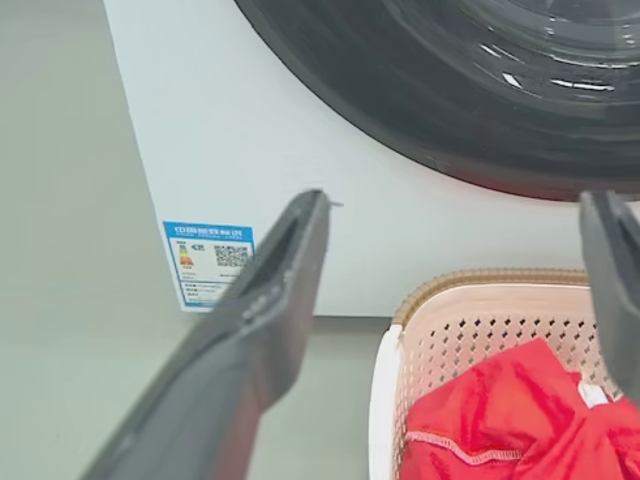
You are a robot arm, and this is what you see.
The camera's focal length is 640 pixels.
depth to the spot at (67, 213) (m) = 0.747
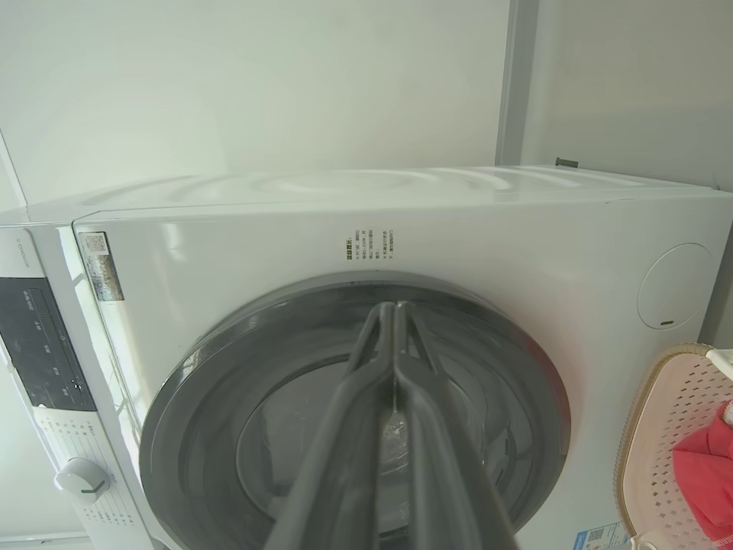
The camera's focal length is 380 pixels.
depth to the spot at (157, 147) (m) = 0.924
